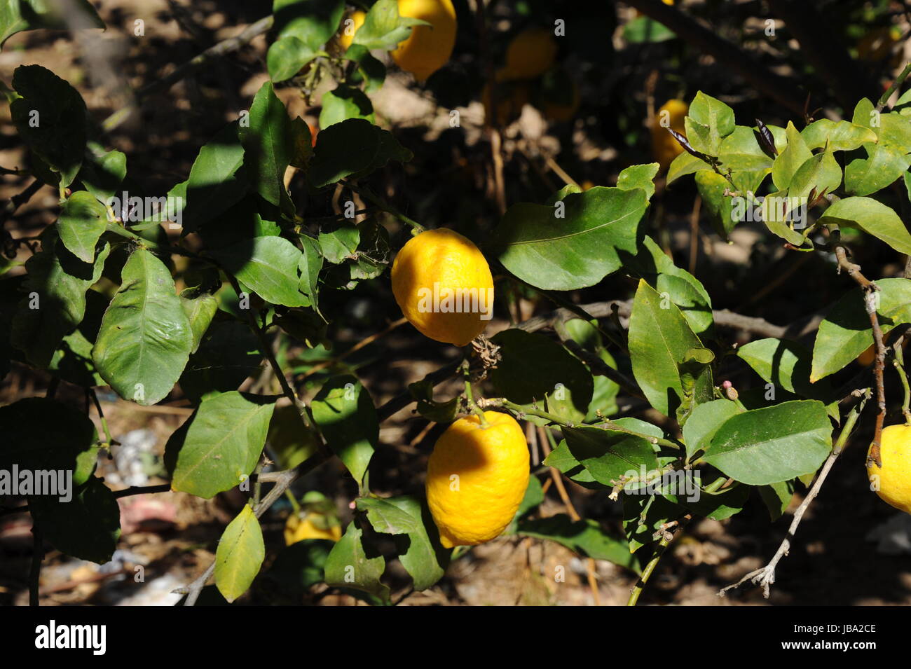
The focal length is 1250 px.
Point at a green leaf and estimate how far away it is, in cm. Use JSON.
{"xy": [143, 332], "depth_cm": 64.8}
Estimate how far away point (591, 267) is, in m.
0.696
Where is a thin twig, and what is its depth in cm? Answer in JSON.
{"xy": [785, 545], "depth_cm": 65.8}
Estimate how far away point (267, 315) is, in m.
0.768
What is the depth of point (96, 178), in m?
0.702
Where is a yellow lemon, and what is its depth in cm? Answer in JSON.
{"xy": [477, 479], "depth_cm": 72.1}
